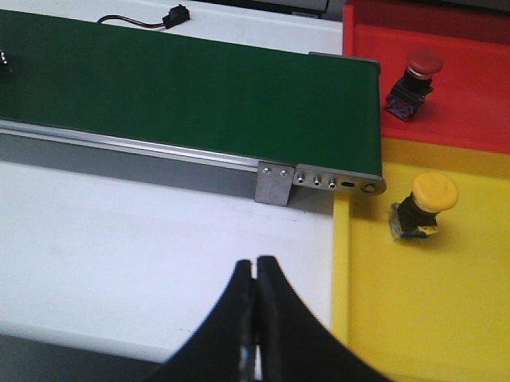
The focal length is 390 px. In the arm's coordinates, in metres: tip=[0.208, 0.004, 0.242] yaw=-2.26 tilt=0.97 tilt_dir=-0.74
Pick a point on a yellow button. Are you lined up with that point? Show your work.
Yellow button: pixel (434, 191)
Going straight down, the gripper lands: below the image
Offset right in the image: about 0.158 m
Offset up in the image: about 0.140 m
Image right, in the arm's axes = (cos(yaw), sin(yaw)) = (cos(-2.26), sin(-2.26)) = (-0.636, -0.772)
Image up, in the arm's axes = (-sin(yaw), cos(yaw)) = (0.772, -0.636)
Move = offset right * image right + offset up * image up = 0.158 * (-0.636, -0.772) + 0.140 * (0.772, -0.636) = (0.008, -0.211) m
New position = tip + move = (0.208, 0.004) + (0.008, -0.211) = (0.216, -0.207) m
Length of the move = sqrt(0.008^2 + (-0.211)^2) = 0.211 m
Lined up (within 0.02 m)? 0.211 >= 0.02, so no
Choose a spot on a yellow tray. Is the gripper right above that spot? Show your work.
Yellow tray: pixel (422, 305)
Going straight down, the gripper lands: below the image
Offset right in the image: about 0.158 m
Offset up in the image: about 0.069 m
Image right, in the arm's axes = (cos(yaw), sin(yaw)) = (cos(-2.26), sin(-2.26)) = (-0.636, -0.772)
Image up, in the arm's axes = (-sin(yaw), cos(yaw)) = (0.772, -0.636)
Move = offset right * image right + offset up * image up = 0.158 * (-0.636, -0.772) + 0.069 * (0.772, -0.636) = (-0.047, -0.166) m
New position = tip + move = (0.208, 0.004) + (-0.047, -0.166) = (0.161, -0.162) m
Length of the move = sqrt((-0.047)^2 + (-0.166)^2) = 0.173 m
Lined up (within 0.02 m)? 0.173 >= 0.02, so no
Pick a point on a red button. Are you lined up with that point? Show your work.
Red button: pixel (425, 61)
Going straight down, the gripper lands: below the image
Offset right in the image: about 0.190 m
Offset up in the image: about 0.301 m
Image right, in the arm's axes = (cos(yaw), sin(yaw)) = (cos(-2.26), sin(-2.26)) = (-0.636, -0.772)
Image up, in the arm's axes = (-sin(yaw), cos(yaw)) = (0.772, -0.636)
Move = offset right * image right + offset up * image up = 0.190 * (-0.636, -0.772) + 0.301 * (0.772, -0.636) = (0.112, -0.338) m
New position = tip + move = (0.208, 0.004) + (0.112, -0.338) = (0.320, -0.334) m
Length of the move = sqrt(0.112^2 + (-0.338)^2) = 0.356 m
Lined up (within 0.02 m)? 0.356 >= 0.02, so no
